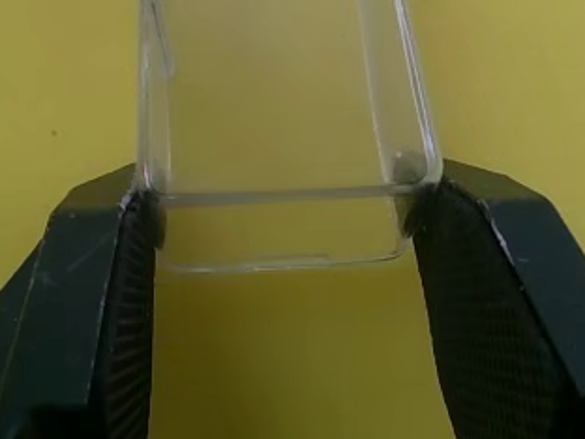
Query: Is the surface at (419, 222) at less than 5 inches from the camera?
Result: Yes
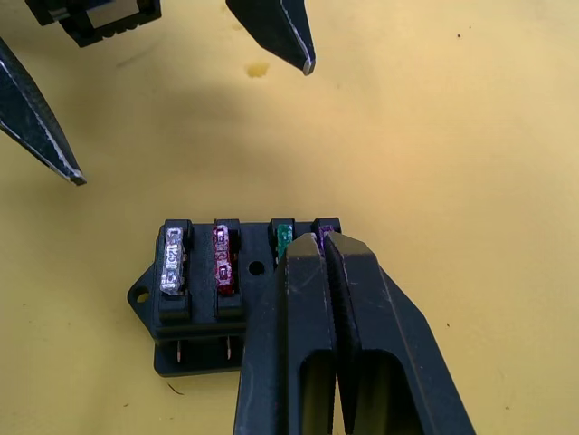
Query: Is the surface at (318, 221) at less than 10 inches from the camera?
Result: Yes
